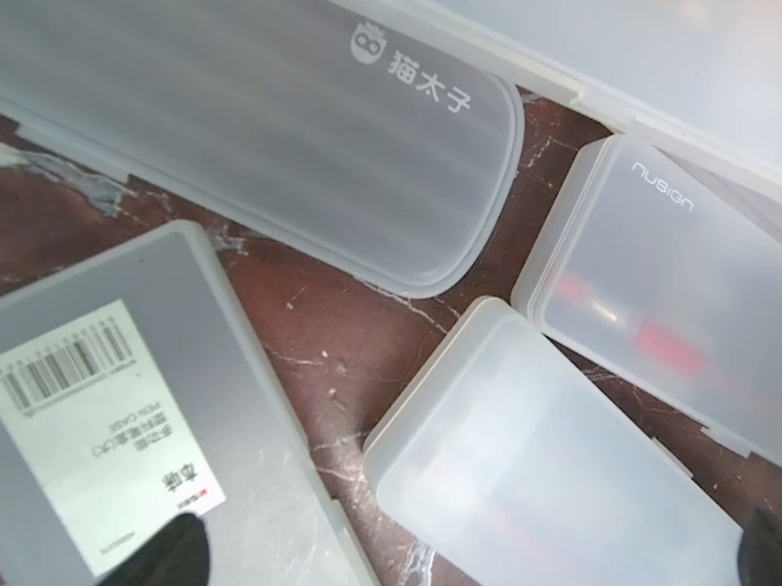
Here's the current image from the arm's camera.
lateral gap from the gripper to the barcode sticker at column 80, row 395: Left by 9.3 cm.
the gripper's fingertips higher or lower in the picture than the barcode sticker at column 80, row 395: Lower.
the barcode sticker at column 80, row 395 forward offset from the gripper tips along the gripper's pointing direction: 3.5 cm.
